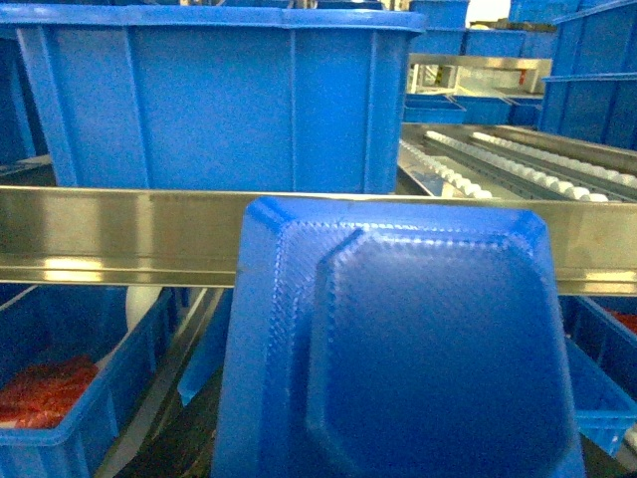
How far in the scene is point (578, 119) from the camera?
1050 millimetres

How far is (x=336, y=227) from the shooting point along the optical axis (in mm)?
68

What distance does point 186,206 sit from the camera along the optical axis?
12.70 inches

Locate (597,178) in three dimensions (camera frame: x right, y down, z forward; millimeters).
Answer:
(484, -126, 721)

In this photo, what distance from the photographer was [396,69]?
33.7 cm

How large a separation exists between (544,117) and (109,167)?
4.014ft

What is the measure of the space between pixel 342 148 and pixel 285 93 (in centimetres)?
6.8

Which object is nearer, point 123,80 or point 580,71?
point 123,80

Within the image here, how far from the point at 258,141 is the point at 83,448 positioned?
1.938ft

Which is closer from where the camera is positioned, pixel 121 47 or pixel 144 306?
pixel 121 47

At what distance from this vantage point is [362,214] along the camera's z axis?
0.230 ft

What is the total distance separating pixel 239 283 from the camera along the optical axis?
0.232ft

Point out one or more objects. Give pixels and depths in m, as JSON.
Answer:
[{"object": "big blue crate", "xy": [220, 99], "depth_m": 0.339}]

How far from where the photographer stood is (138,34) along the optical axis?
319mm

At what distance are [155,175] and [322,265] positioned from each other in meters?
0.349

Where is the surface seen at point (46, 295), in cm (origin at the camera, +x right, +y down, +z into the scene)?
(-68.9, 11.3, 97.9)

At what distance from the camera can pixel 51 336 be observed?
3.346 ft
